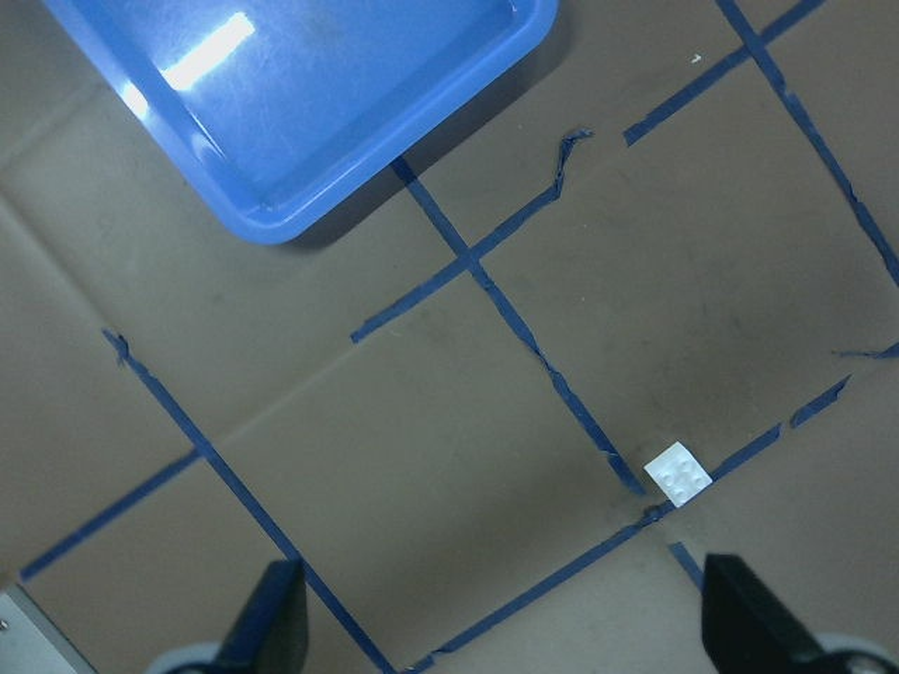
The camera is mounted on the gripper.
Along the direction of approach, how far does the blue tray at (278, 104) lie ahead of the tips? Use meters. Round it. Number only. 0.31
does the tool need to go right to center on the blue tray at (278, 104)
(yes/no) No.
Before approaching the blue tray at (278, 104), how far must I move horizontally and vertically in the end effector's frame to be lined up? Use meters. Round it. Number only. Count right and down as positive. [-0.13, -0.18]
